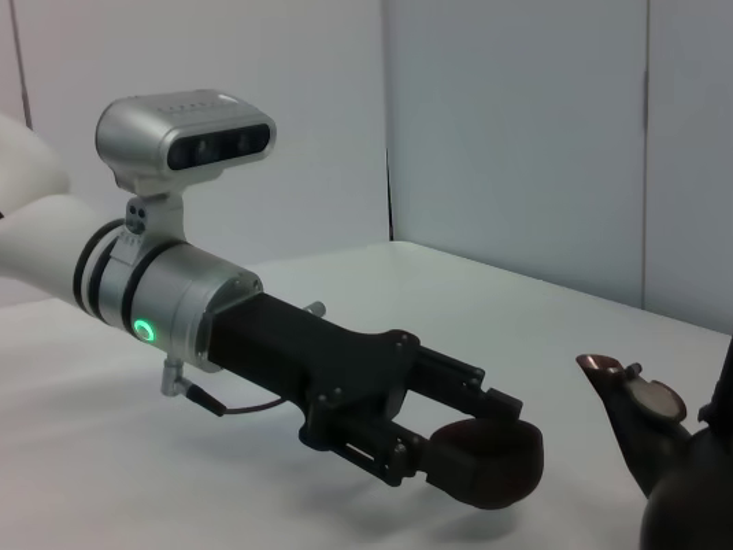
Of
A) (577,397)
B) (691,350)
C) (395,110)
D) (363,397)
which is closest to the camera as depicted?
(363,397)

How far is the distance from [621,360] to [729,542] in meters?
0.343

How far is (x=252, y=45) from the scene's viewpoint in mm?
880

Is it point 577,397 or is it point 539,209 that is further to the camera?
point 539,209

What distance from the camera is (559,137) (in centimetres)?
76.6

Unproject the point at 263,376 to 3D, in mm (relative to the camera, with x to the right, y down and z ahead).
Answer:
(-49, 48, 398)

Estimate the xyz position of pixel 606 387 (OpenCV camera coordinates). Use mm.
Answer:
(102, 48, 356)

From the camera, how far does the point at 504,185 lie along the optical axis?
0.842 m

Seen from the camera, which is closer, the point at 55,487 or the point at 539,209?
the point at 55,487

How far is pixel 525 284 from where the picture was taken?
0.812m

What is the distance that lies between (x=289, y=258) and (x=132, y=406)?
41.9 cm

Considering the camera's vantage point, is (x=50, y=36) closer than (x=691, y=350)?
No

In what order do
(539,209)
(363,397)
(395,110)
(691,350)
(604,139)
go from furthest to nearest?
(395,110) > (539,209) > (604,139) > (691,350) > (363,397)

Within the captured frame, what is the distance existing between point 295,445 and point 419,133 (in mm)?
534

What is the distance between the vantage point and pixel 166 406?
0.557 m

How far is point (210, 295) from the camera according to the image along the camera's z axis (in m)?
0.410

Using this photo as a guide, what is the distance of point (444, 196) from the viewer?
0.930 meters

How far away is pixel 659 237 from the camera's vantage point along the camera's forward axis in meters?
0.692

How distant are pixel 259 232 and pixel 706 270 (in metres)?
0.479

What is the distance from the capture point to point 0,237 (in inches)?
17.79

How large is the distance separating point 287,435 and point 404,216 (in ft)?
1.756

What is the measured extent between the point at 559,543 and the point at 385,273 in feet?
1.693

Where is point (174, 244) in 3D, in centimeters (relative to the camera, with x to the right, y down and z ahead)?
(-10.1, -1.6, 43.7)
